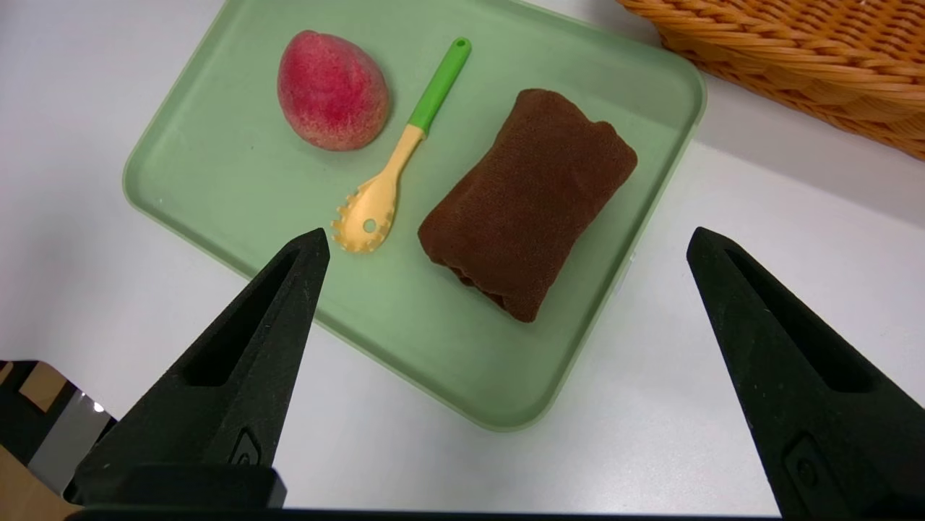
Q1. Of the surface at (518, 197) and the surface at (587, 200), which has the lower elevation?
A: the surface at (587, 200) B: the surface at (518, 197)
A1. A

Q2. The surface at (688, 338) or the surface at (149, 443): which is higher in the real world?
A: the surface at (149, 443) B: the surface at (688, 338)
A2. A

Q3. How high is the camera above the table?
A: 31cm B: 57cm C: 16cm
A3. A

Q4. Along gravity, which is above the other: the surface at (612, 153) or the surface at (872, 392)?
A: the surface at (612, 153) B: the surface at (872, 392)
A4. B

